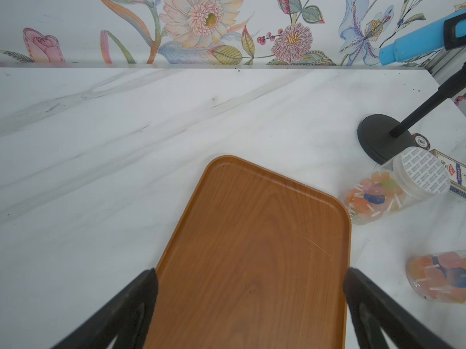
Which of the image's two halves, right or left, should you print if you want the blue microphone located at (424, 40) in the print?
right

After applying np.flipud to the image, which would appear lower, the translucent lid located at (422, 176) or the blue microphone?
the blue microphone

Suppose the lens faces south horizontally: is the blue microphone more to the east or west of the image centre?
west

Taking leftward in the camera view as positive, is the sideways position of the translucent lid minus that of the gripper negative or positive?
negative

